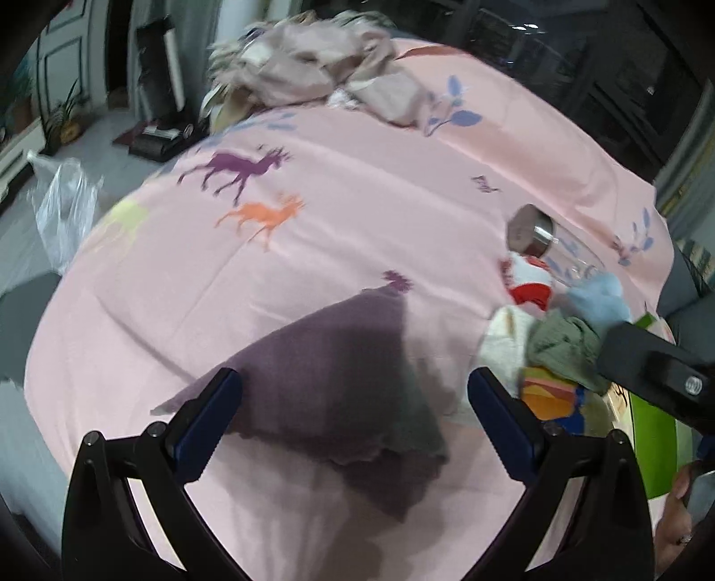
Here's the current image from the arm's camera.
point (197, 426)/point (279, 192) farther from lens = point (279, 192)
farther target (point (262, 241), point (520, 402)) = point (262, 241)
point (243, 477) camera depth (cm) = 11.2
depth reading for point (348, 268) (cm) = 21.5
